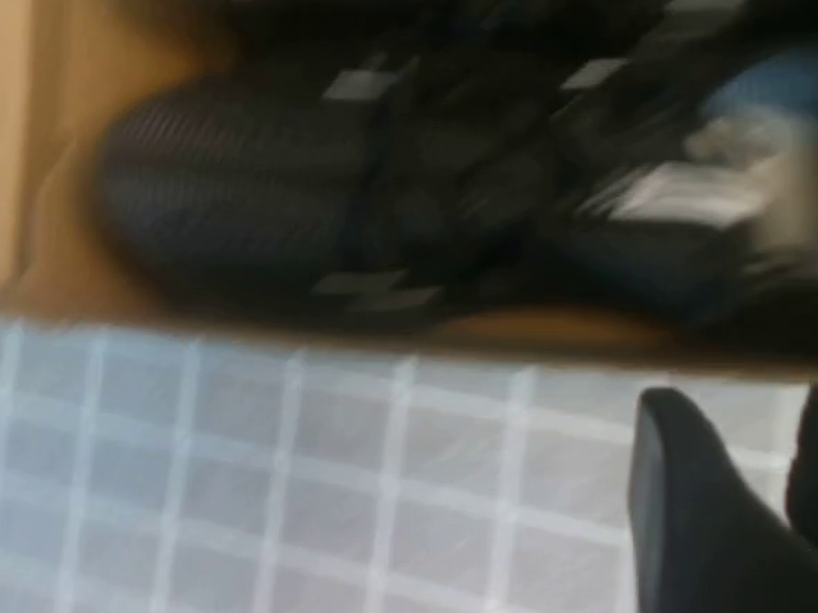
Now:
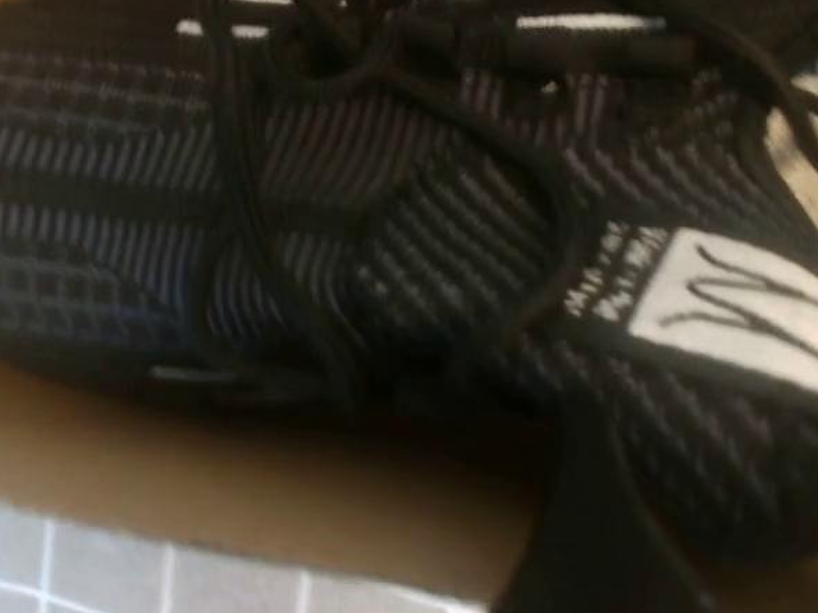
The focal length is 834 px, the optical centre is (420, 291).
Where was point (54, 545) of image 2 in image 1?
[180, 491]
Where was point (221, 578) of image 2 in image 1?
[318, 508]
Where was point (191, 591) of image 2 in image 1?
[293, 521]
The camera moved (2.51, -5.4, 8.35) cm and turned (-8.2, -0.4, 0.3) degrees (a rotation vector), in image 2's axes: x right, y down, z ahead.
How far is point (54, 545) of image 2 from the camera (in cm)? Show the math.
In image 1: (180, 491)
Lens distortion: small
With the camera's turn undone = (180, 491) rotated by (8.2, 0.4, -0.3) degrees = (193, 369)
Shift in y = 369 - 545 = -176 px
Pixels from centre = 369 - 291 = 78 px
Depth = (focal length × move down - pixels from centre × move ahead) / shift = (834 × (-5.4) - 78 × 8.35) / (-176) = (-4503.6 - 651.3) / (-176) = -5154.9 / (-176) = 29.3 cm
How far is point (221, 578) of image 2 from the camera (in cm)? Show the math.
In image 1: (318, 508)
Lens distortion: small
With the camera's turn undone = (318, 508) rotated by (8.2, 0.4, -0.3) degrees = (327, 385)
Shift in y = 385 - 578 = -193 px
Pixels from centre = 385 - 291 = 94 px
Depth = (focal length × move down - pixels from centre × move ahead) / shift = (834 × (-5.4) - 94 × 8.35) / (-193) = (-4503.6 - 784.9) / (-193) = -5288.5 / (-193) = 27.4 cm
